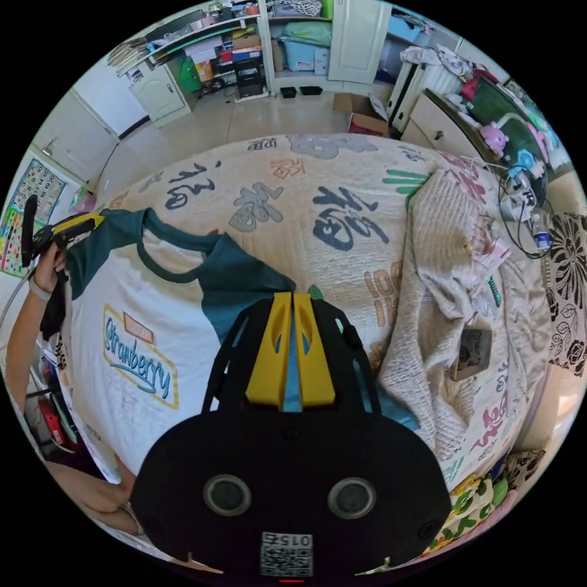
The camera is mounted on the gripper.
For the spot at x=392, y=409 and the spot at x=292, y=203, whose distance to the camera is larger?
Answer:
the spot at x=292, y=203
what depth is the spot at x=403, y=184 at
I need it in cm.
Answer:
24.4 centimeters
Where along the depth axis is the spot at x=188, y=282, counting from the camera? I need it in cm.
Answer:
22.6 centimeters
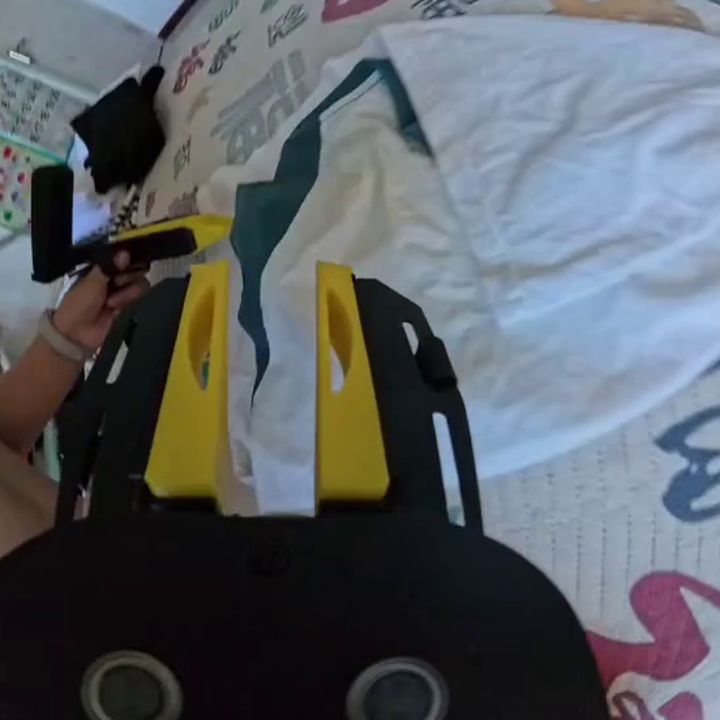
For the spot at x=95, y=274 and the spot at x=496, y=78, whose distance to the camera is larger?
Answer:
the spot at x=95, y=274
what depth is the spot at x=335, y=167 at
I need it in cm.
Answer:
27.7 centimeters
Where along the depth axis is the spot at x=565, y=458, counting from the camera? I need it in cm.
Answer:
19.5 centimeters
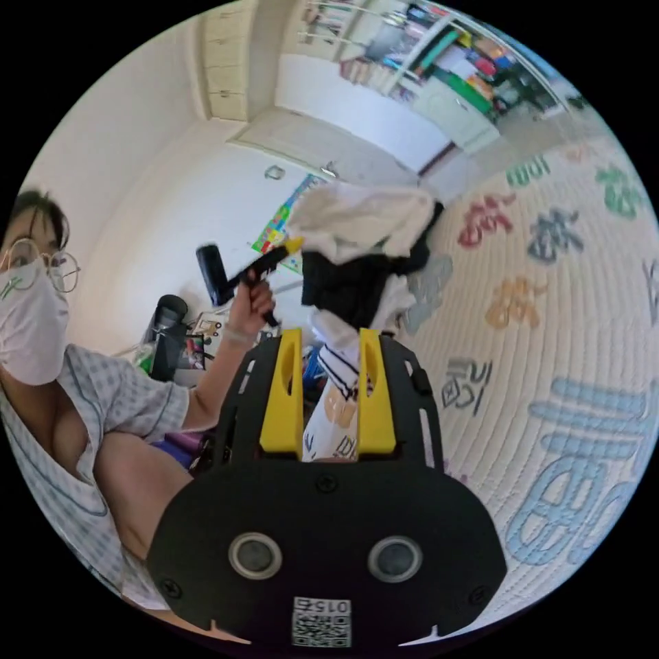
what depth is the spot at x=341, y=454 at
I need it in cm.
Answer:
22.9 centimeters
